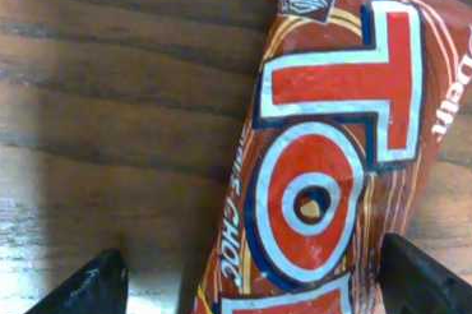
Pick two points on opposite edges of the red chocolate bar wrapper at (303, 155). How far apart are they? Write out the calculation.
Actual size ≈ 4.1 cm
Edges: (240, 139), (420, 186)
Size in the image = √((420 - 240)² + (186 - 139)²) = 186 px
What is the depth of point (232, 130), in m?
0.10
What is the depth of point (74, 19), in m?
0.09
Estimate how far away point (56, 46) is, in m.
0.09
